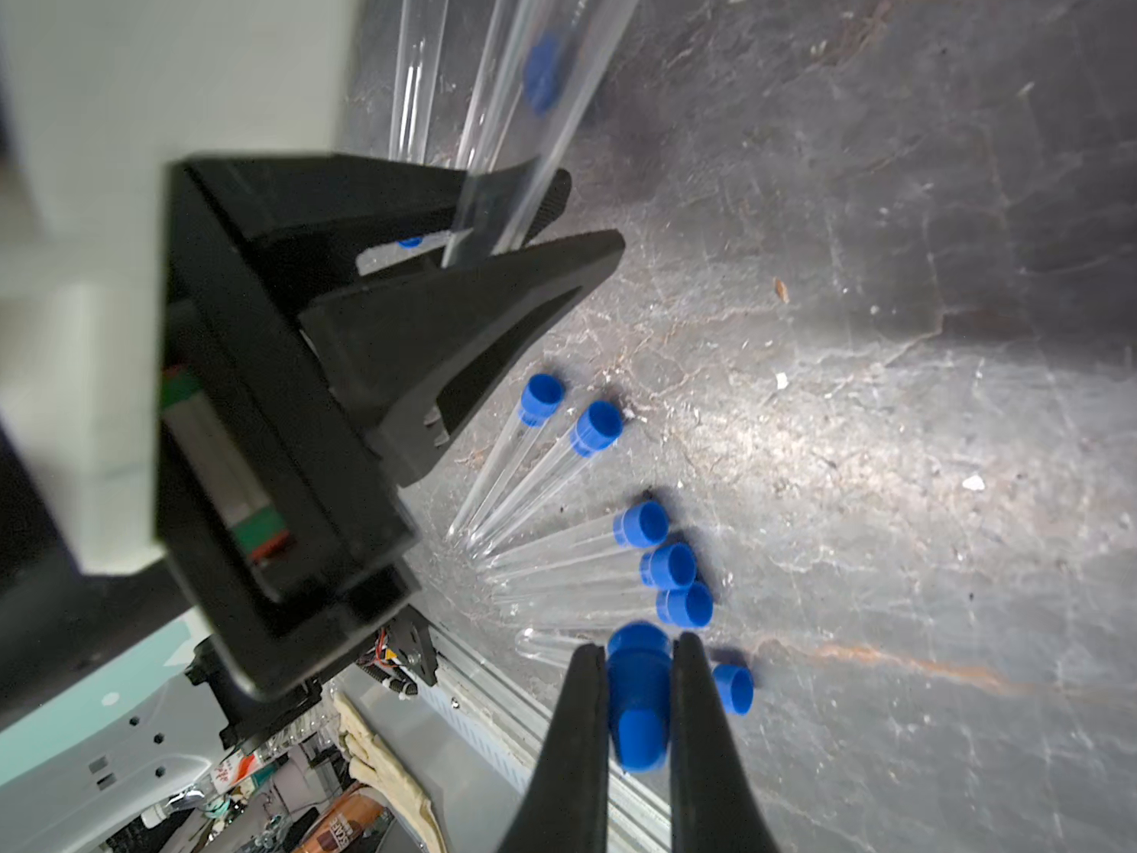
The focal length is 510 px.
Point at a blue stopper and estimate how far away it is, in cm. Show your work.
Location: (544, 390)
Edges: (526, 425), (553, 376)
Span in pixels = √((553 − 526)² + (425 − 376)²) = 56 px
Actual span ≈ 2.2 cm
Distance = focal length × actual span ÷ span in pixels = 510 × 2.2 ÷ 56 = 20.0 cm
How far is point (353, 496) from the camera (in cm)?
8.2
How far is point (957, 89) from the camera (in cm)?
10.5
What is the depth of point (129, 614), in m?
0.09
